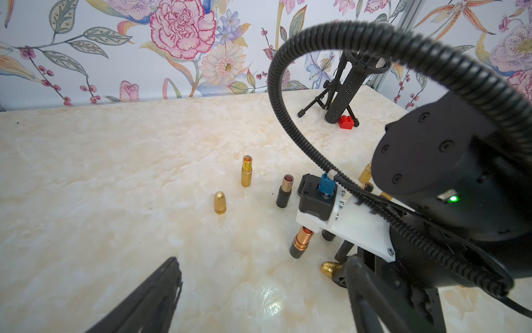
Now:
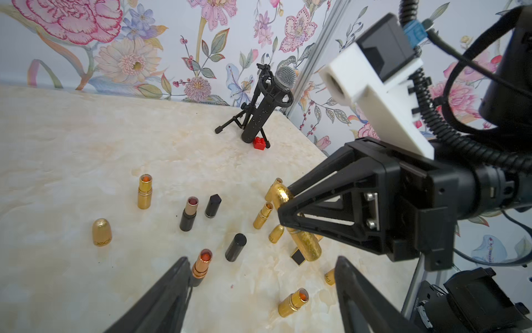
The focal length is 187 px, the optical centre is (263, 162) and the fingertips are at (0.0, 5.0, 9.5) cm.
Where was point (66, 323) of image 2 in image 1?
[206, 267]
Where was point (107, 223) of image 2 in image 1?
[223, 195]
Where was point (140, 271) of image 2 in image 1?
[250, 238]
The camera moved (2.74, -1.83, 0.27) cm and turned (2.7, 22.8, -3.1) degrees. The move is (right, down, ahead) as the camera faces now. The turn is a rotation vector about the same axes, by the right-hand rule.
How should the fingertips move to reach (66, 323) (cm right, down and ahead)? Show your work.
Same point in image 1: (206, 267)
Lens distortion: small
With the camera's turn undone = (206, 267) rotated by (-2.7, -22.8, 3.1) degrees = (95, 302)
Shift in x = 95 - 66 = 29 px
Pixels from centre = 95 - 263 = -168 px
Depth = (focal length * move right - pixels from centre * move ahead) / shift = (187 * 2.74 - (-168) * 0.27) / 29 = (512.38 - (-45.36)) / 29 = 557.74 / 29 = 19.2 cm
Right of the camera ~ -20.3 cm
Down from the camera ~ 15.6 cm
From the fingertips = (right, down, depth) - fingertips = (-20.3, 15.6, 19.2) - (0.0, 5.0, 9.5) = (-20.3, 10.6, 9.7) cm
Would the fingertips close on that exact spot? no
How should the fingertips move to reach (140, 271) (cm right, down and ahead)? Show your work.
Same point in image 1: (250, 238)
Lens distortion: small
With the camera's turn undone = (250, 238) rotated by (-2.7, -22.8, 3.1) degrees = (162, 256)
Shift in x = 162 - 140 = 22 px
Pixels from centre = 162 - 263 = -101 px
Depth = (focal length * move right - pixels from centre * move ahead) / shift = (187 * 2.74 - (-101) * 0.27) / 22 = (512.38 - (-27.27)) / 22 = 539.65 / 22 = 24.5 cm
Right of the camera ~ -16.2 cm
Down from the camera ~ 13.5 cm
From the fingertips = (right, down, depth) - fingertips = (-16.2, 13.5, 24.5) - (0.0, 5.0, 9.5) = (-16.2, 8.5, 15.0) cm
Would the fingertips close on that exact spot? no
